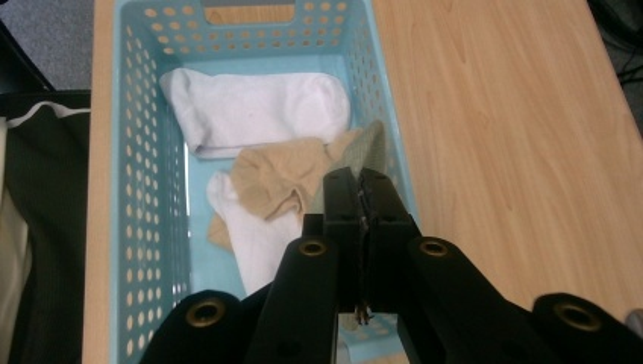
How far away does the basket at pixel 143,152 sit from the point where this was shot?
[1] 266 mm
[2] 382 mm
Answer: 1
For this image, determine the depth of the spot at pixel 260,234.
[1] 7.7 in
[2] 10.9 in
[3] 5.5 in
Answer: 2
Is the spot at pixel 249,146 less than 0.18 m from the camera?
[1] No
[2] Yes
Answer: 1
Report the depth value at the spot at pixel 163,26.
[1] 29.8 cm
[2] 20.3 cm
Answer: 1
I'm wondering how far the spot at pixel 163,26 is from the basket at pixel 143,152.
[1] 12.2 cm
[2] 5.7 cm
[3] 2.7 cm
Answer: 1
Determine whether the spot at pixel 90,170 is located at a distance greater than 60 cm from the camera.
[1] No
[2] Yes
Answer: 1
